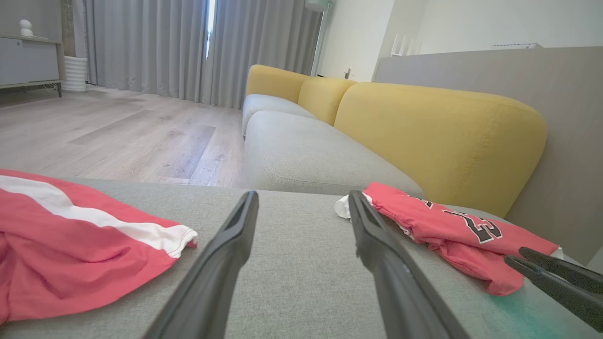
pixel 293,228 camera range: 12.3 inches
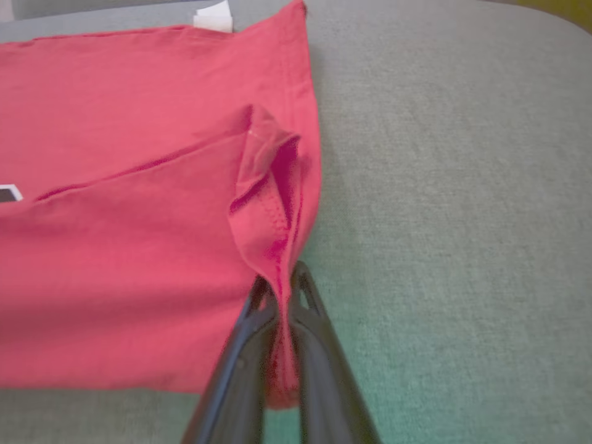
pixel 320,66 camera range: 8.2 inches
